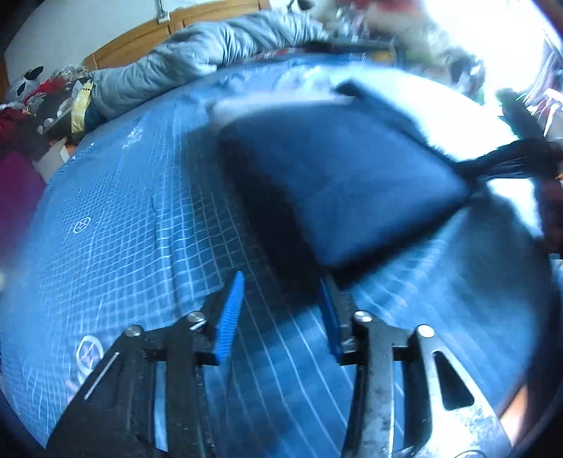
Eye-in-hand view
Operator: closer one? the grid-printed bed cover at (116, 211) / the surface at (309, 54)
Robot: the grid-printed bed cover at (116, 211)
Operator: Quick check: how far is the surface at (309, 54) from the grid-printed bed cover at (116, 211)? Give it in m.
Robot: approximately 1.036 m
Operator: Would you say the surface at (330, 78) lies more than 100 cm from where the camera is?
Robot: no
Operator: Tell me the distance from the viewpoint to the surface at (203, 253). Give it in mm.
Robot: approximately 173 mm
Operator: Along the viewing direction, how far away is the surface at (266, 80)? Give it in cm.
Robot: approximately 49.5 cm
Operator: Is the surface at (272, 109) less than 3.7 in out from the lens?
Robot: no
